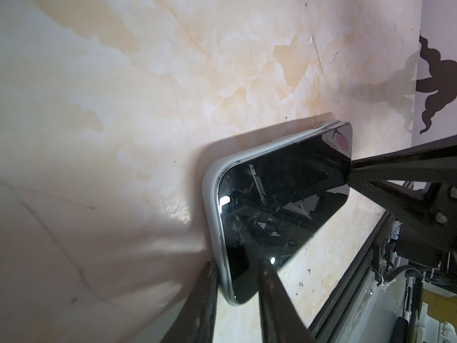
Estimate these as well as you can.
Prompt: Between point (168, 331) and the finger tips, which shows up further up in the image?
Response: the finger tips

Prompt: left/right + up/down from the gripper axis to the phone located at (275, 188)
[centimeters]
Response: right by 2.3, up by 2.9

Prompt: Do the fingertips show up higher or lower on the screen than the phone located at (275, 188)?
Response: lower

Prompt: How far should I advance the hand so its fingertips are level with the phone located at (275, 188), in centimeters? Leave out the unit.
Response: 2.7

